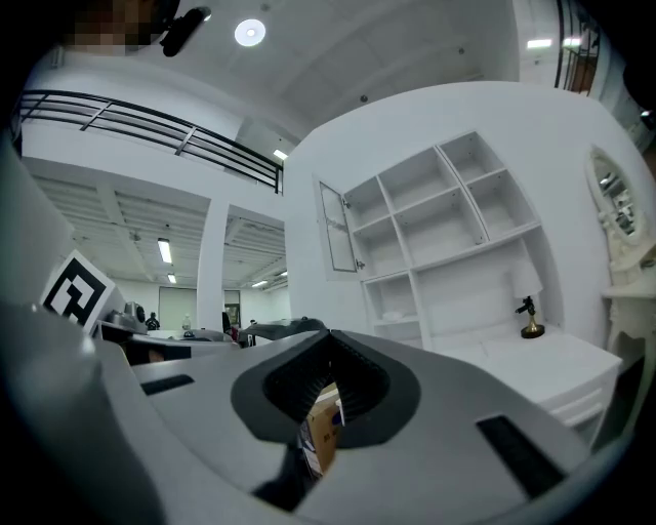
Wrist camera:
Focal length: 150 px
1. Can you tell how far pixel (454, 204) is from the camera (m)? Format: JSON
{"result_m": 0.774}
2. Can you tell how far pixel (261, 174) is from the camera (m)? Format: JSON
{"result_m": 2.431}
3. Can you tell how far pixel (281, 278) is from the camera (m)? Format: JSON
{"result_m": 4.798}
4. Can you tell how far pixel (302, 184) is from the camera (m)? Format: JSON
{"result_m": 2.027}
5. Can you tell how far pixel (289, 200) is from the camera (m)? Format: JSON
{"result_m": 2.221}
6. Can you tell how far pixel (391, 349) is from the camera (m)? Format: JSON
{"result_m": 0.076}
